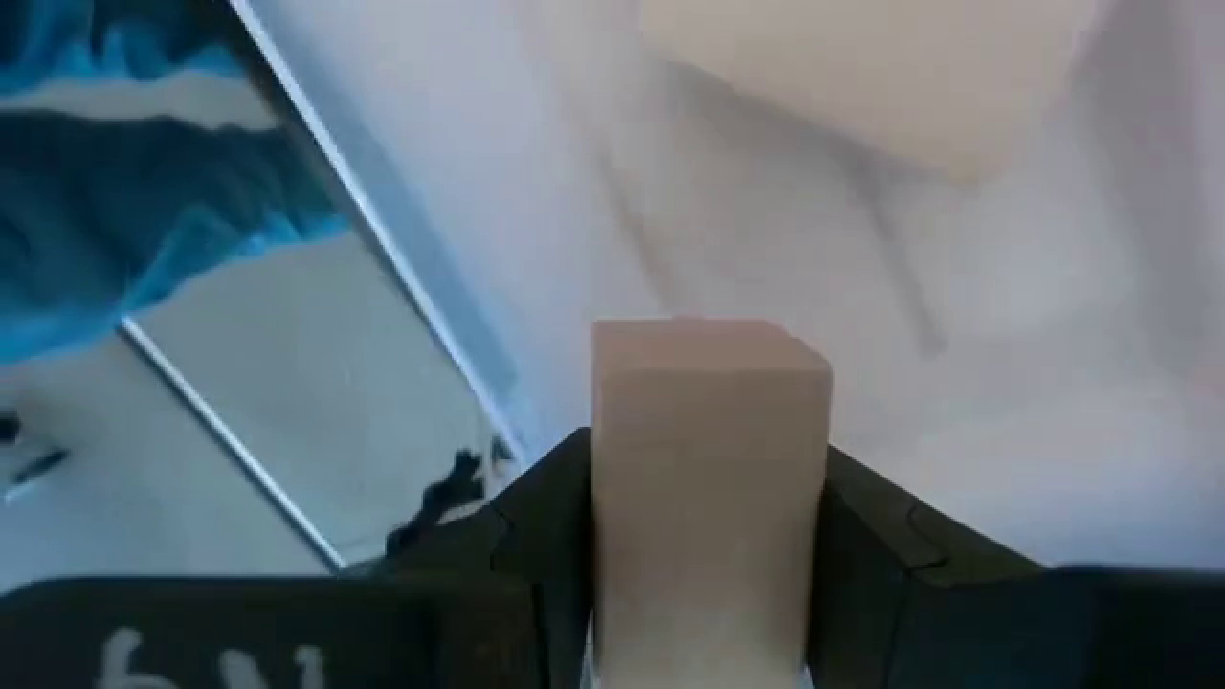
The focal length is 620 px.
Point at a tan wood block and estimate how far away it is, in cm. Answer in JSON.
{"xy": [709, 460], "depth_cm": 7.7}
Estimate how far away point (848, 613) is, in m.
0.075
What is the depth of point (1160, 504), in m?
0.145
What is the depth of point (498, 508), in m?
0.073
